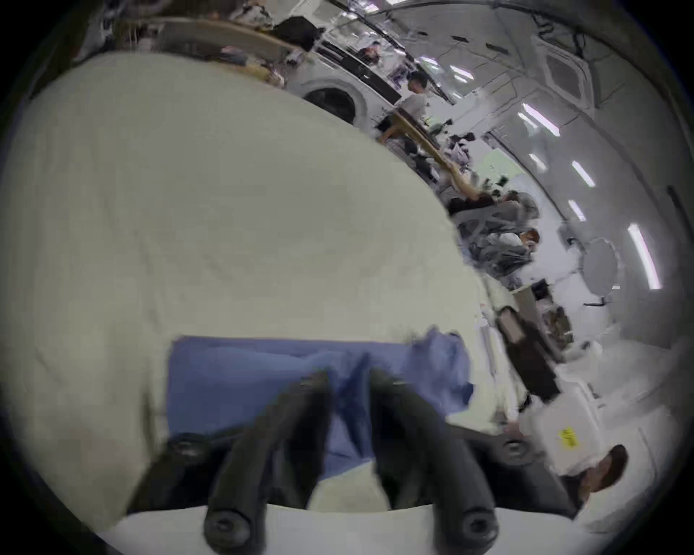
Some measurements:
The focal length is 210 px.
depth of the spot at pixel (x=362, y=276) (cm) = 32
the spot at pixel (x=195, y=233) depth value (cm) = 18
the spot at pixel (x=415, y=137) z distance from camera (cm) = 111
